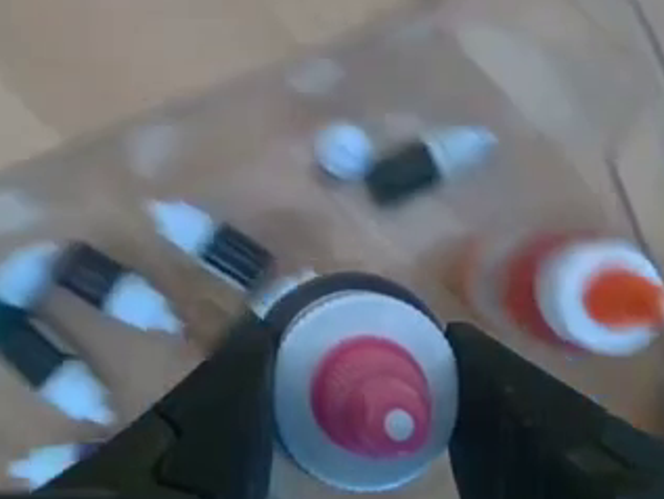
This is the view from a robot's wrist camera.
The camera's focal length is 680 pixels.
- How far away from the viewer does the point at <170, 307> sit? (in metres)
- 0.258 m
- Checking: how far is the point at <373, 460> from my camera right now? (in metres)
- 0.086 m
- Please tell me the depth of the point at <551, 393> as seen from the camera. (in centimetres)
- 7.8 cm
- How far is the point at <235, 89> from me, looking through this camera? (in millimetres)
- 258 mm
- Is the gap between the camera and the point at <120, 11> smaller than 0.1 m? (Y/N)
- N
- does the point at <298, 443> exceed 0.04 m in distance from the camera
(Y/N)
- Y
